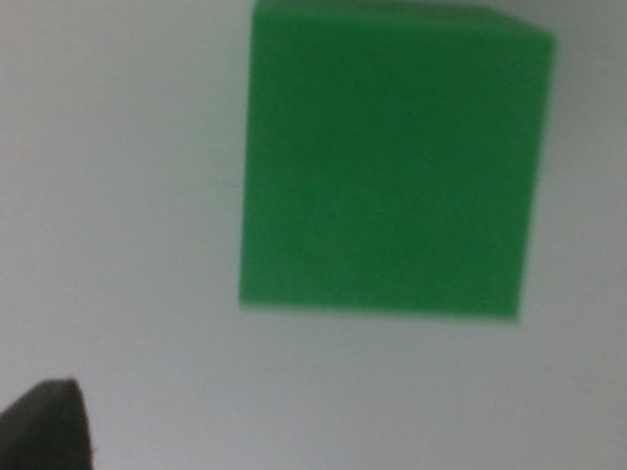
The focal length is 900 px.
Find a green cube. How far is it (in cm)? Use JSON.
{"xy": [397, 84], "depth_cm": 14.2}
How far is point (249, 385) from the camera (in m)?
0.213
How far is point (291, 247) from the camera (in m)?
0.147
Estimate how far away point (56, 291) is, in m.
0.202
